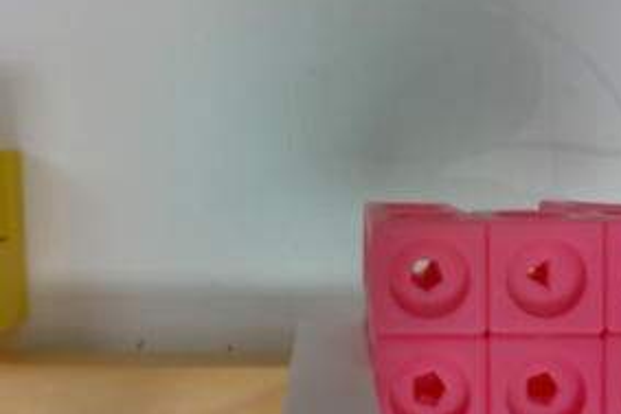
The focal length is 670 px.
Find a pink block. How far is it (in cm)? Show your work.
Pixel: (545, 382)
Edge pixels: (490, 384), (600, 384)
Span in pixels = 600 - 490 = 110 px
Physical span: about 1.7 cm
Depth = focal length * physical span / span in pixels = 670 * 1.7 / 110 = 10.4 cm
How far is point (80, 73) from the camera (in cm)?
19.4
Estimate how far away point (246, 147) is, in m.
0.20
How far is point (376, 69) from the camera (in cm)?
19.6
